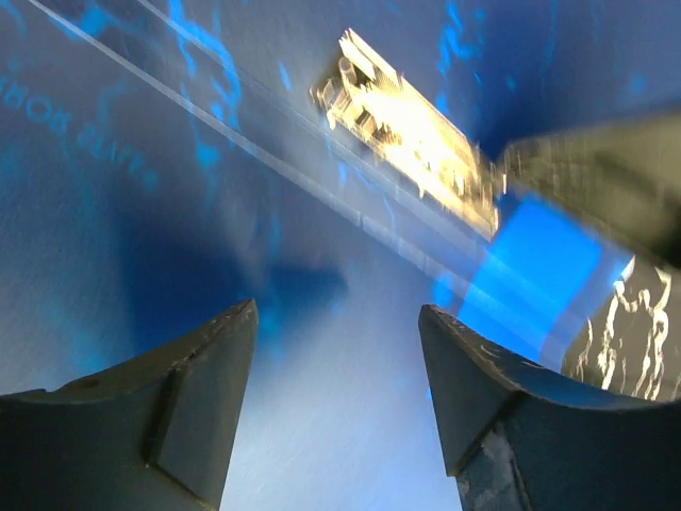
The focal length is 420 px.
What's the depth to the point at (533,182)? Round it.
17 cm
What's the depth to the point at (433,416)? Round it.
23 cm
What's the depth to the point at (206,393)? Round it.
10 cm
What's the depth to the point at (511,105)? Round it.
19 cm
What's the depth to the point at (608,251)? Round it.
24 cm
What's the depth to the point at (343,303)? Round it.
18 cm
